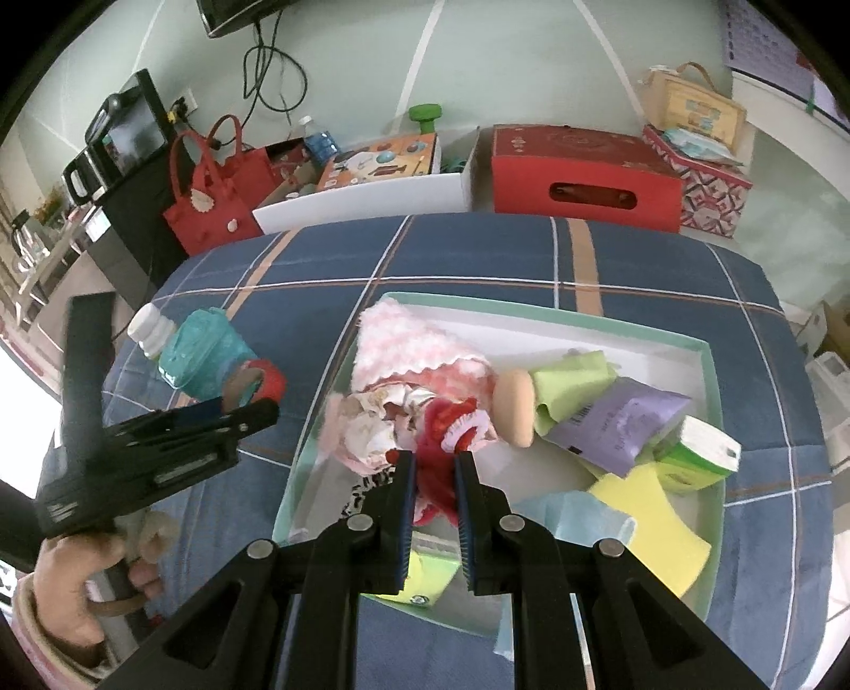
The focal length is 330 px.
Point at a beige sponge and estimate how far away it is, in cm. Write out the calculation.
Location: (514, 407)
Edges: (510, 445), (516, 368)
Apparent span = sqrt((516 - 510)^2 + (445 - 368)^2) = 77 px
Physical span ≈ 4.7 cm
Distance = focal length * physical span / apparent span = 330 * 4.7 / 77 = 20.1 cm
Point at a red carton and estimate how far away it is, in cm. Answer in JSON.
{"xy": [579, 181], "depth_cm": 40.9}
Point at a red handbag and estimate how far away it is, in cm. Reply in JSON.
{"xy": [218, 197], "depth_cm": 50.0}
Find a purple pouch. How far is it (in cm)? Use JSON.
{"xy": [622, 420], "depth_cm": 16.6}
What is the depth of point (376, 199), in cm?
46.0
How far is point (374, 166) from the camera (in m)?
0.511
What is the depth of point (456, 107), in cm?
54.0
